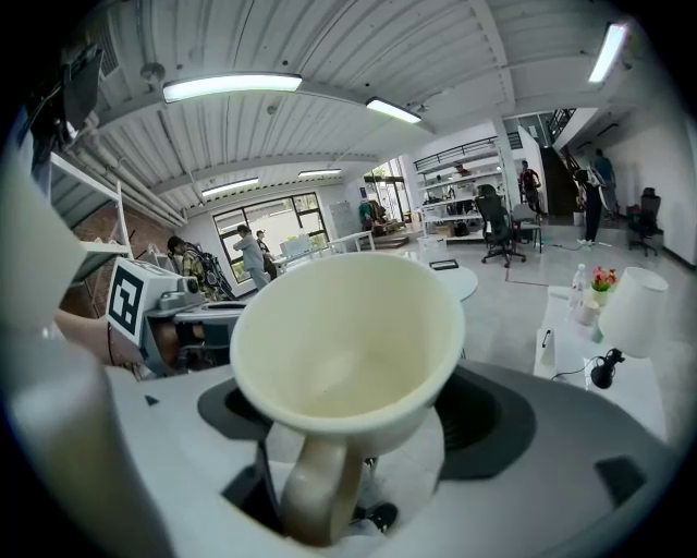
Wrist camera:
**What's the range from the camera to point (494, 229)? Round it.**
1.8 m

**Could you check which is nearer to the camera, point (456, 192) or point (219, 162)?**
point (219, 162)

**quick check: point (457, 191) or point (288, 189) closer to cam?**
point (457, 191)

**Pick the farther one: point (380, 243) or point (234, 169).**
point (380, 243)

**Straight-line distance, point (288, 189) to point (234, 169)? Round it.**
2.5 m

